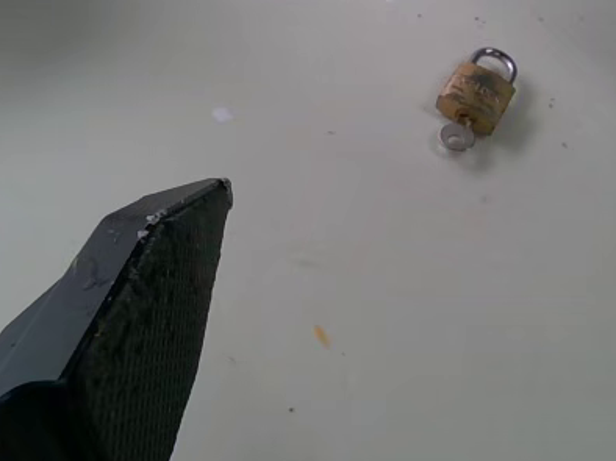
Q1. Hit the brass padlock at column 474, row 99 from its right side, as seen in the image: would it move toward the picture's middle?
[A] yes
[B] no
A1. A

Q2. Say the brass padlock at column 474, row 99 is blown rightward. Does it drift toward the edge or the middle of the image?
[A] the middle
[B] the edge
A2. B

